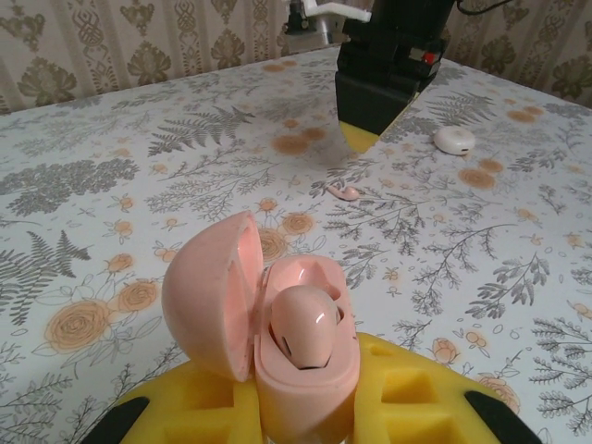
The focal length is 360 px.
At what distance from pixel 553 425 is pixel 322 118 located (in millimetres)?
410

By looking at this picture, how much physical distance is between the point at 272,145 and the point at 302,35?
163 millimetres

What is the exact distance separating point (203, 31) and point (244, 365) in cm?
63.3

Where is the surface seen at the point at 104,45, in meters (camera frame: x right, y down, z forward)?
(-0.275, -0.250, 0.504)

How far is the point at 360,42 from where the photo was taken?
0.858ft

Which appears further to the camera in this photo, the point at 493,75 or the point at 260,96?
the point at 493,75

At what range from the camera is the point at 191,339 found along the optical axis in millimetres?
62

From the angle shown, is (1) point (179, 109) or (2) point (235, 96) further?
(2) point (235, 96)

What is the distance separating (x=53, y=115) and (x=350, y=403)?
553 millimetres

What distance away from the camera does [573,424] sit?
0.215m

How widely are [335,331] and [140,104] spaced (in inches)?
20.84

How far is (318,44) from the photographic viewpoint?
301 millimetres

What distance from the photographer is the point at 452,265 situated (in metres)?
0.307

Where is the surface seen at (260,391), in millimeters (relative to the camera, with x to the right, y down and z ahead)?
(-7, 31, 65)

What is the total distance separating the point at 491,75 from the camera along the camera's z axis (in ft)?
2.207

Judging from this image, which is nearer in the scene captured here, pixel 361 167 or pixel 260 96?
pixel 361 167

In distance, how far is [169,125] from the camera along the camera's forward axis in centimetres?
46.5

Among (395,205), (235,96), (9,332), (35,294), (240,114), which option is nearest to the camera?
(9,332)

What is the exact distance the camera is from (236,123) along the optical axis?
477 millimetres

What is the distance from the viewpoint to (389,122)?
0.276 meters

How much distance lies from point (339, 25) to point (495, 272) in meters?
0.242

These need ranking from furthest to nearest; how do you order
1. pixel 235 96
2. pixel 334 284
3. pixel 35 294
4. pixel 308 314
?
pixel 235 96, pixel 35 294, pixel 334 284, pixel 308 314

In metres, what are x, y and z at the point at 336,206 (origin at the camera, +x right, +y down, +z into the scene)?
(0.037, -0.016, 0.358)
